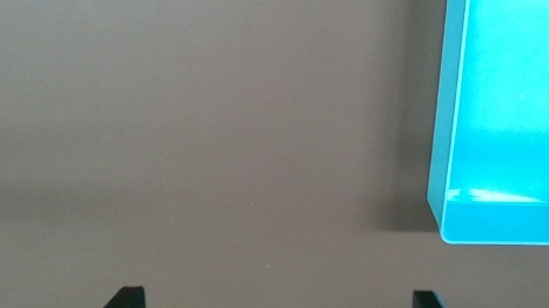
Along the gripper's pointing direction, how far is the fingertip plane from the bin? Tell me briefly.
0.395 meters from the fingertips.
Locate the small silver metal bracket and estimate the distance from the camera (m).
I'd need a view that shows the small silver metal bracket, and this one doesn't.
